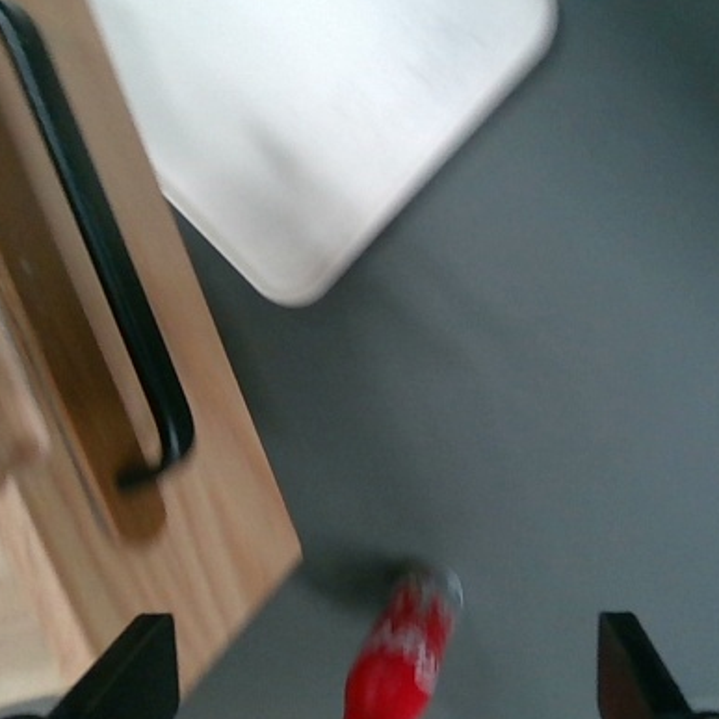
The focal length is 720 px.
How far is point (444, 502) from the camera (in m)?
0.52
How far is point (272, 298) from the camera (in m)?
0.51
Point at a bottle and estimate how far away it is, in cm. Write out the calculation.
Position in the image: (398, 667)
Edge pixels: (352, 667), (427, 704)
Span in pixels = √((427 - 352)² + (704 - 667)²) = 84 px
Actual span ≈ 5.0 cm
Distance = focal length · actual span / span in pixels = 720 · 5.0 / 84 = 42.9 cm
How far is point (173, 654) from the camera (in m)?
0.14
